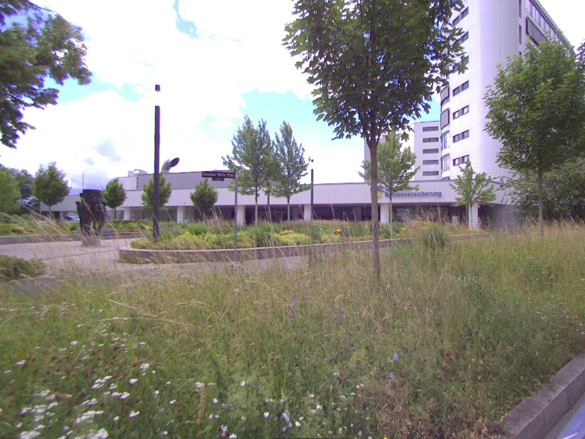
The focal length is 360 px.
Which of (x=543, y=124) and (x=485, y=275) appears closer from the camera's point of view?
(x=485, y=275)

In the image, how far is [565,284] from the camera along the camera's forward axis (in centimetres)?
604

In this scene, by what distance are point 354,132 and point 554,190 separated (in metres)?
16.4

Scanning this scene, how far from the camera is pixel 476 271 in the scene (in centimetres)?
672

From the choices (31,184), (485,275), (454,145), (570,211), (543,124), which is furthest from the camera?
(454,145)

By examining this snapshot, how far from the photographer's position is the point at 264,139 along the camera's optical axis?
20589 millimetres

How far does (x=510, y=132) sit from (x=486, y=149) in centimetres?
3760

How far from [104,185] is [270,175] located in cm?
2480

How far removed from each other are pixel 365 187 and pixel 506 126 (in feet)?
104

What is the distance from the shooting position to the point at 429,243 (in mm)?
8764

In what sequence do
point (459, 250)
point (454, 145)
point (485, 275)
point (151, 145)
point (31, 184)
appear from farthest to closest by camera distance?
point (454, 145) → point (31, 184) → point (151, 145) → point (459, 250) → point (485, 275)

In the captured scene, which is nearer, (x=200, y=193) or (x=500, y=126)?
(x=500, y=126)

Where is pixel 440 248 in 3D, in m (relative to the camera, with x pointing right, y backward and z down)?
(3.43, -8.27, 0.66)

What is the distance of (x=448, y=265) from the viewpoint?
7128 mm

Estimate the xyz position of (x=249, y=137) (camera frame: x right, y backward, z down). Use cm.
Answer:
(-236, -2005, -432)

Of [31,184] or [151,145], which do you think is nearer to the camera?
[151,145]

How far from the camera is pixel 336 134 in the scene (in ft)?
20.3

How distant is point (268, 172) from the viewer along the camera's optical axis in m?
20.1

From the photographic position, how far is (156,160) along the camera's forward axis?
13704 mm

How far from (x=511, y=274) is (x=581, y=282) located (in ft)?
3.47

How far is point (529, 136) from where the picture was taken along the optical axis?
11712mm

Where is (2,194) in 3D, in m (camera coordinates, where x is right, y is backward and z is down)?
(-29.09, -38.09, -2.43)

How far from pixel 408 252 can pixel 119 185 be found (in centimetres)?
3612
